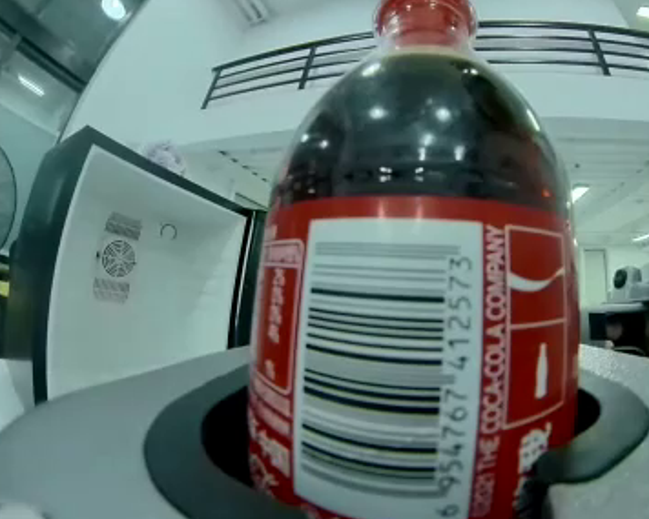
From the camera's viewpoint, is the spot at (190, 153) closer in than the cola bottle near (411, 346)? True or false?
false
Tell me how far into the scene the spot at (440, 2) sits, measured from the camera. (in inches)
The camera is 2.5 inches from the spot at (440, 2).
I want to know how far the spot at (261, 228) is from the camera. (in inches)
27.0 inches or so.
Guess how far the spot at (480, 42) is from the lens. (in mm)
About 1754 millimeters from the camera.
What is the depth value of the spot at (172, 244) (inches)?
About 29.1 inches.
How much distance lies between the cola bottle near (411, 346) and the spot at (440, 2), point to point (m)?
They're about 0.109 meters apart.
